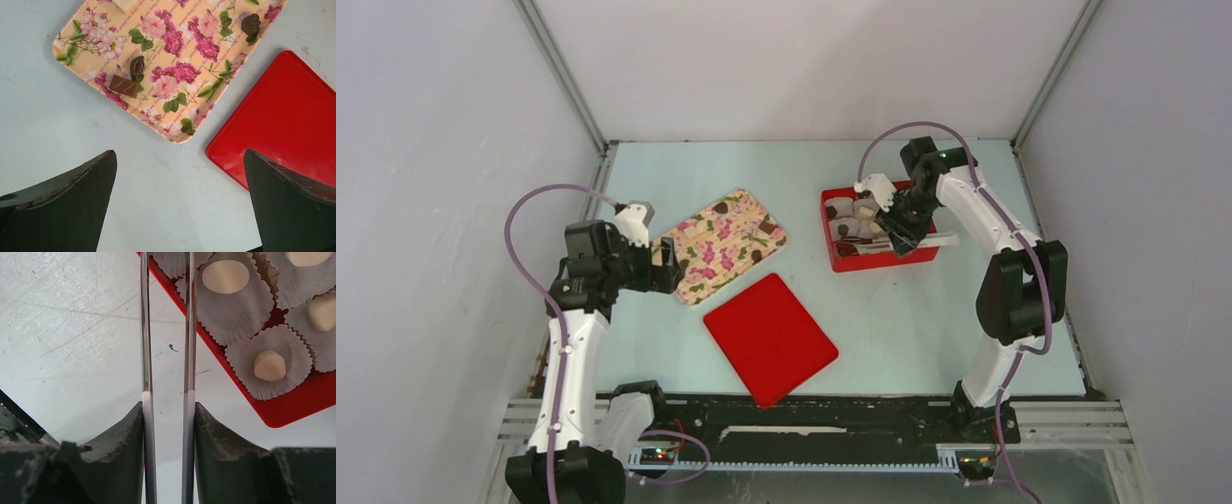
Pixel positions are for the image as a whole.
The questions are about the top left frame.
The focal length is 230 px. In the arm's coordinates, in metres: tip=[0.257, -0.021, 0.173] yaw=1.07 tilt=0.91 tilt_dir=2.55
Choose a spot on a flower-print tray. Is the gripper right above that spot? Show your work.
Flower-print tray: at (190, 129)
Going straight down, the gripper lands at: (166, 141)
Gap right in the image ≈ 0.032 m
Gap up in the image ≈ 0.019 m
Image right, in the arm's axes = (cos(yaw), sin(yaw)) = (cos(1.07), sin(1.07)) = (0.480, 0.877)
Image up, in the arm's axes = (-sin(yaw), cos(yaw)) = (-0.877, 0.480)
Move = gap right * image right + gap up * image up = 0.032 * (0.480, 0.877) + 0.019 * (-0.877, 0.480) = (-0.001, 0.037) m
Goal = tip + move = (0.257, -0.021) + (-0.001, 0.037) = (0.256, 0.016) m
Length of the move = sqrt((-0.001)^2 + 0.037^2) = 0.037 m
Lined up (within 0.02 m)? 0.037 >= 0.02, so no
